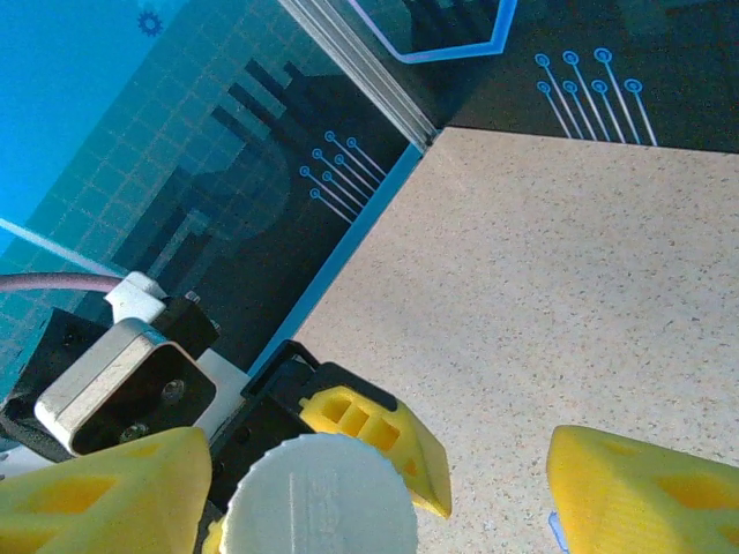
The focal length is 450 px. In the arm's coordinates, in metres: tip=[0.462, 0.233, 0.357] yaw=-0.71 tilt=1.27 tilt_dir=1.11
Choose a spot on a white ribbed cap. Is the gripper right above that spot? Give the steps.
White ribbed cap: at (321, 495)
Going straight down, the gripper lands at: (403, 461)
Offset right in the picture ≈ -0.015 m
Offset up in the picture ≈ -0.007 m
Picture right, in the arm's axes = (cos(yaw), sin(yaw)) = (cos(-0.71), sin(-0.71)) = (0.758, -0.652)
Picture up, in the arm's axes = (-sin(yaw), cos(yaw)) = (0.652, 0.758)
Move = offset right × picture right + offset up × picture up = -0.015 × (0.758, -0.652) + (-0.007) × (0.652, 0.758) = (-0.016, 0.004) m
New position = tip + move = (0.462, 0.233) + (-0.016, 0.004) = (0.446, 0.237) m
Length of the move = √((-0.016)² + 0.004²) = 0.016 m
Lined up (within 0.02 m)? 0.016 < 0.02, so yes
